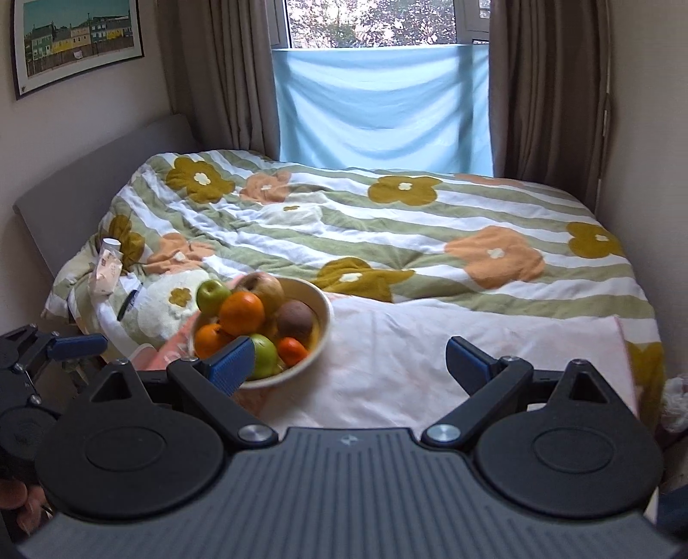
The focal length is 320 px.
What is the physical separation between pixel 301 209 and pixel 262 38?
38.44 inches

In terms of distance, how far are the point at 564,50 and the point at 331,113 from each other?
3.953 ft

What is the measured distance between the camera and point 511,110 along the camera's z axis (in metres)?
1.18

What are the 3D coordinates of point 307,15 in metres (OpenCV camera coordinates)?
(-0.205, -1.281, 1.275)

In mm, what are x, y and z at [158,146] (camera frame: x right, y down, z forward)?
(-955, -599, 1342)

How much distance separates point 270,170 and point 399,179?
625mm

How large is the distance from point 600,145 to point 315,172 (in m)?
1.29

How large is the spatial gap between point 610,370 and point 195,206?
4.406 ft

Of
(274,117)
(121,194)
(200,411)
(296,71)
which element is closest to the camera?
(200,411)

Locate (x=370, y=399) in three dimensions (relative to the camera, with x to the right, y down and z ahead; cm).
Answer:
(2.6, 15.2, 33.9)

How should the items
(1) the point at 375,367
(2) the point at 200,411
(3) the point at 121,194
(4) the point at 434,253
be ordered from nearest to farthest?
(2) the point at 200,411 < (1) the point at 375,367 < (4) the point at 434,253 < (3) the point at 121,194

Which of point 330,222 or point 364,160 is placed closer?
point 330,222

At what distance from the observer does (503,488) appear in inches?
1.52

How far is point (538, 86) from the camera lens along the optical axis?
1.03 metres

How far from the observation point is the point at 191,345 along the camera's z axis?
378mm

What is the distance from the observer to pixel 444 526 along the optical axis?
1.32 inches

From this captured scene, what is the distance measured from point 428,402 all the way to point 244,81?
164.4cm

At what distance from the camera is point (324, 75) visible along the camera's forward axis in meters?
1.43

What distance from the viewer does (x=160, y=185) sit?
114.7 cm

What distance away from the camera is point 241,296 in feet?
1.22

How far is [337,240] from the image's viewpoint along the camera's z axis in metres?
0.98

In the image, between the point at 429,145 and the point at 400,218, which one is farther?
the point at 429,145

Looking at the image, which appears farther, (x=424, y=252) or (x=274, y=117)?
(x=274, y=117)
